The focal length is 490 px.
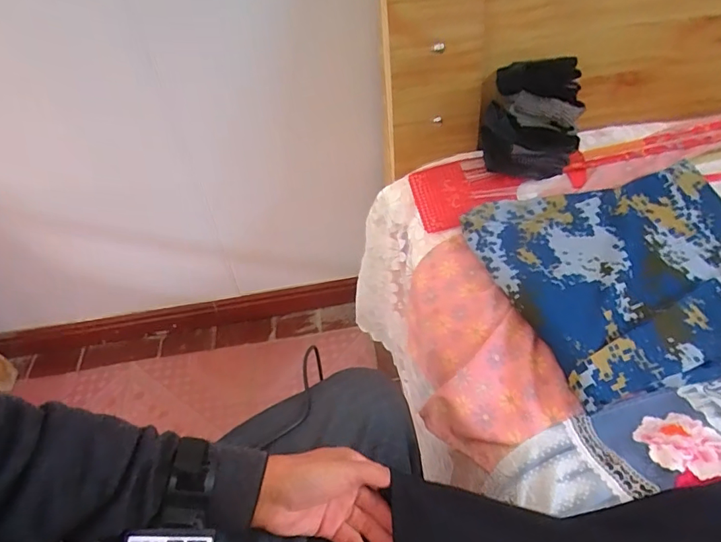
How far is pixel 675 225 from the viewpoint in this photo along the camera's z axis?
0.68 m

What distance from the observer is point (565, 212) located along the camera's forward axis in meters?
0.73

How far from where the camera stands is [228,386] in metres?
1.18

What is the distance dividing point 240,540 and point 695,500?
43.6 centimetres

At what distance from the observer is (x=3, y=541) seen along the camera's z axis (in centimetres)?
34.4

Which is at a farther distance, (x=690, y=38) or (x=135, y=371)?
(x=135, y=371)

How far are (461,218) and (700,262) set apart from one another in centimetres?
32.0

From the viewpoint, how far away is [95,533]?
14.47 inches

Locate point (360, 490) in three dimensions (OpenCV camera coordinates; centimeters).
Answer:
(0.0, 21.4, 47.5)

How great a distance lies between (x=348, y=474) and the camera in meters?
0.43

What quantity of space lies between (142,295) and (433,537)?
3.211 ft

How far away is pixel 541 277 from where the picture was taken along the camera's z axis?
0.65 m

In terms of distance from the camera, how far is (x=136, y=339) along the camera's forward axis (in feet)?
4.22

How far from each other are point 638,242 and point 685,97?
0.33 m

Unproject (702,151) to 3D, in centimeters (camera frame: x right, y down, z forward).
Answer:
(54.0, -18.9, 76.9)

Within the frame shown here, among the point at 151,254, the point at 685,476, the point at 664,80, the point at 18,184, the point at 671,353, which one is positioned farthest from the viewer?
the point at 151,254

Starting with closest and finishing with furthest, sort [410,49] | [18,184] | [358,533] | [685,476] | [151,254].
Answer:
[358,533] → [685,476] → [410,49] → [18,184] → [151,254]

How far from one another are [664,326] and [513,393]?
201 mm

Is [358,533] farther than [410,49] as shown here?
No

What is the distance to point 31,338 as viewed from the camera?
1.20 meters

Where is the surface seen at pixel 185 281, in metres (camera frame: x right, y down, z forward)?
(-0.429, 0.025, 1.196)

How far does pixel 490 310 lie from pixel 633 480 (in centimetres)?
25.0

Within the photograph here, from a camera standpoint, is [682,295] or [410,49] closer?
[682,295]
